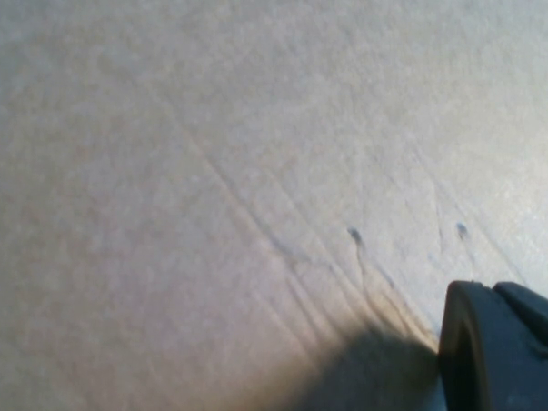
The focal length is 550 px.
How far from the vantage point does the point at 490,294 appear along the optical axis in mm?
109

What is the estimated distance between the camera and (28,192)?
0.10 m

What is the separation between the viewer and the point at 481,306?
0.334 feet

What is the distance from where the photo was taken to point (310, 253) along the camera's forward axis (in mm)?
120

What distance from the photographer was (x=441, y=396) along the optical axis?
0.12m

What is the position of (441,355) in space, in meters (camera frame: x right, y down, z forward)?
(0.035, 0.031, 0.115)

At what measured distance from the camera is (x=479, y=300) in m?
0.10

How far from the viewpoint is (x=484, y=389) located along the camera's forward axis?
0.08 metres

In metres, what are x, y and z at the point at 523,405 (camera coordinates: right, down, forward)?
(0.032, 0.026, 0.072)

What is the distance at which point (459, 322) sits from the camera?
103 mm

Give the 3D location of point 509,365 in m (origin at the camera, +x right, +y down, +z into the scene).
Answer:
(0.035, 0.024, 0.083)

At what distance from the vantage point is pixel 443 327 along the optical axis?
11.6 centimetres
